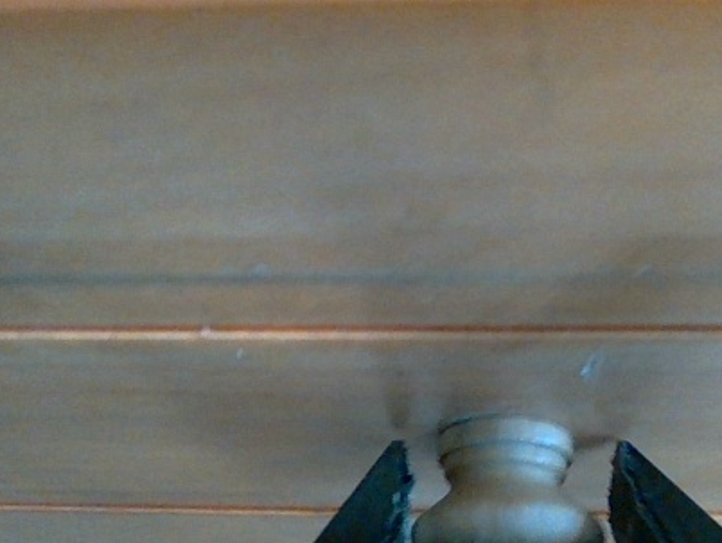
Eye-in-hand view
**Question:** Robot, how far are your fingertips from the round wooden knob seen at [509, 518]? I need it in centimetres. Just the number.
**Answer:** 2.0

